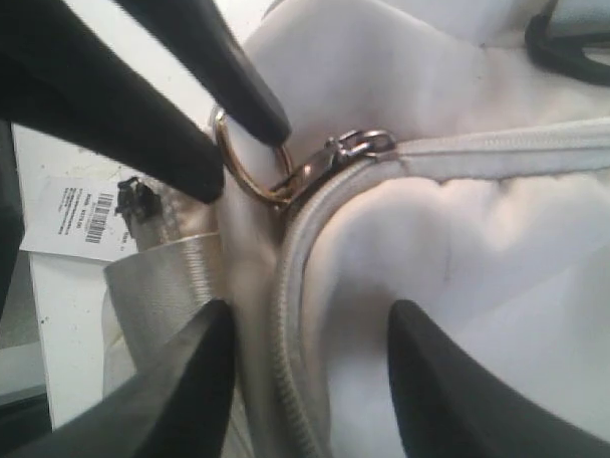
point-to-point distance the barcode label at (82, 223)–the point at (262, 1)	20.3 centimetres.
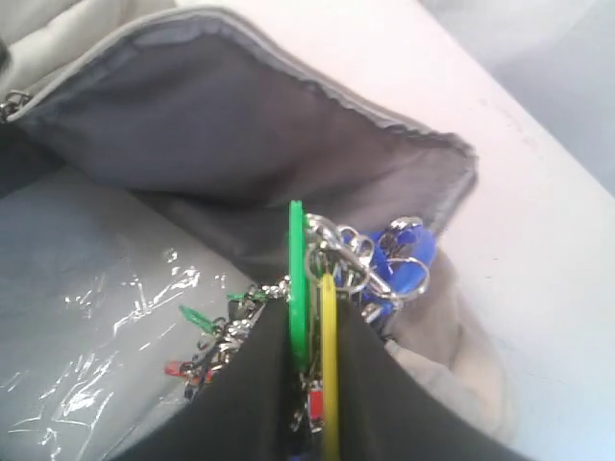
point-to-point distance the yellow tag at (330, 365)–the point at (464, 259)	43.3 centimetres.
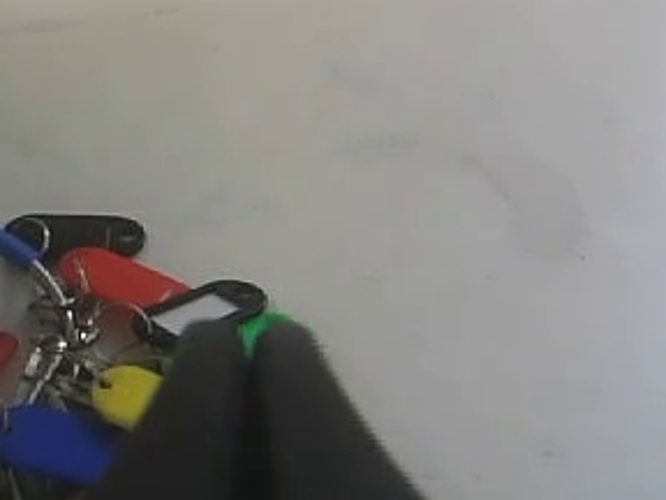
point-to-point distance the point at (149, 218)–the point at (364, 464)	31.0 centimetres.
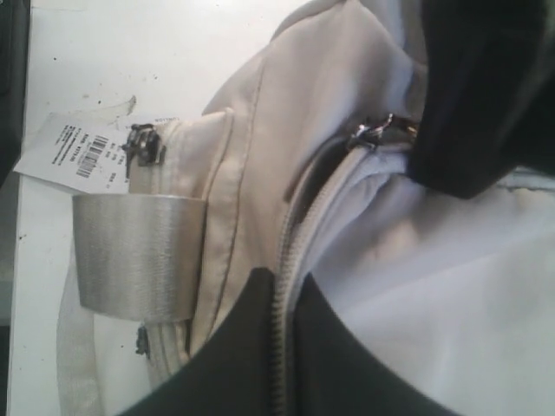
point-to-point distance the paper label at (74, 147)–the point at (41, 128)	2.5 centimetres.
